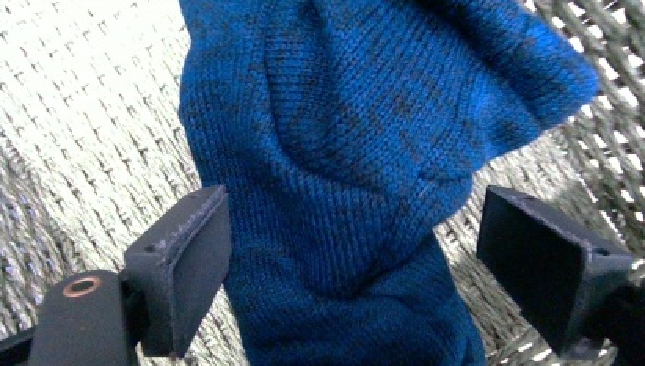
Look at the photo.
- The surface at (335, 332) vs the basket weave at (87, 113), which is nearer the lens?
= surface at (335, 332)
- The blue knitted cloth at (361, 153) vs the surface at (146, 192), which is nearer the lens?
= blue knitted cloth at (361, 153)
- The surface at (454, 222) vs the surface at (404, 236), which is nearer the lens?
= surface at (404, 236)
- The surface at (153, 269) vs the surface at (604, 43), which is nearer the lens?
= surface at (153, 269)
